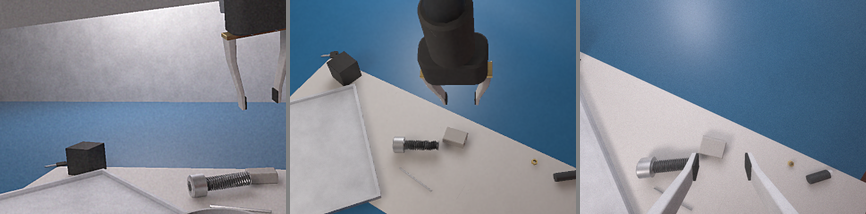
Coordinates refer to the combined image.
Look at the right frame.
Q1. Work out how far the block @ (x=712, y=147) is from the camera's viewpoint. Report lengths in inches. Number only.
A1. 8.9

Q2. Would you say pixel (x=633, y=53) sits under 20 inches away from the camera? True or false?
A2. True.

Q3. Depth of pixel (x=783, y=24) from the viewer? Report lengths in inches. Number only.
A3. 10.6

